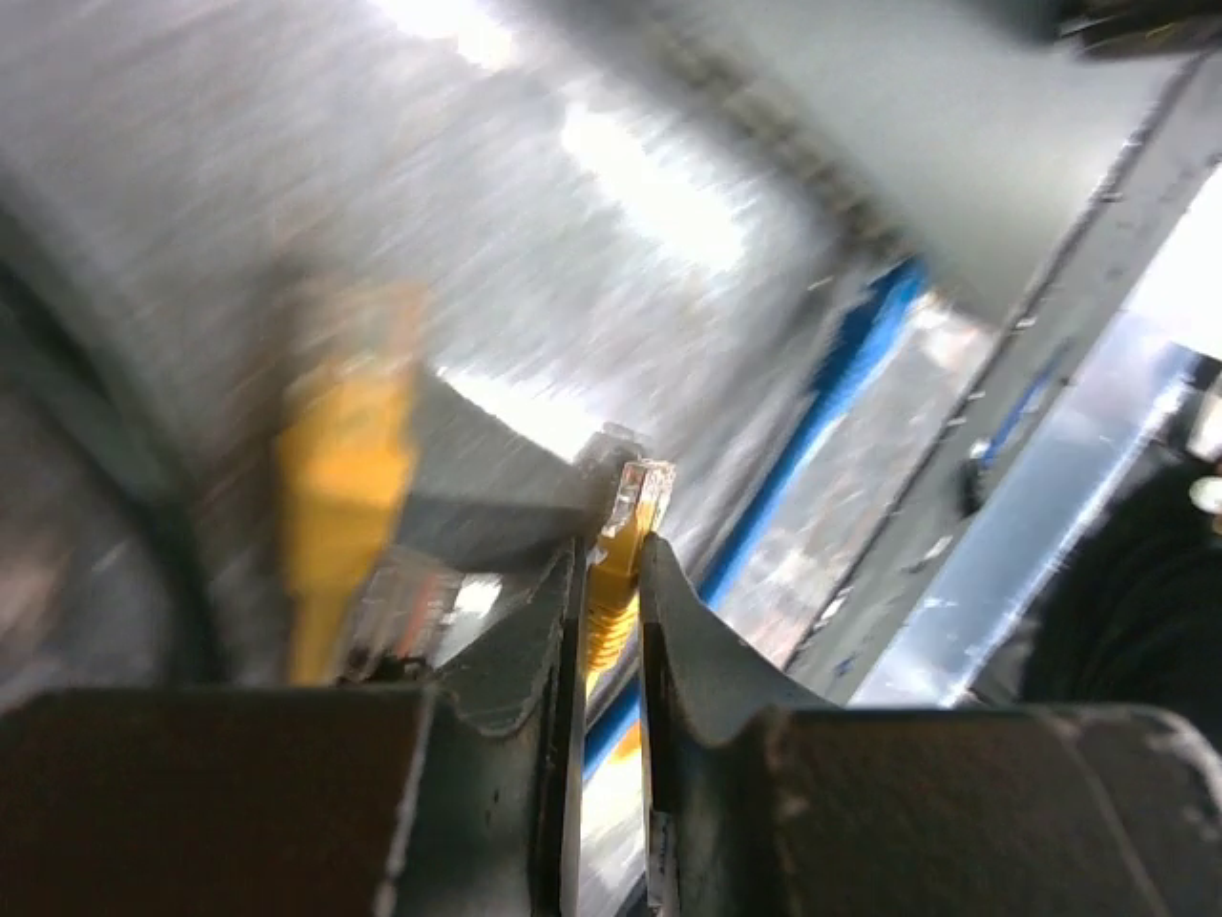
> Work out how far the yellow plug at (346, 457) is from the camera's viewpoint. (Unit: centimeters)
approximately 9.9 cm
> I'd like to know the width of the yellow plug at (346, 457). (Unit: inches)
approximately 0.7 in
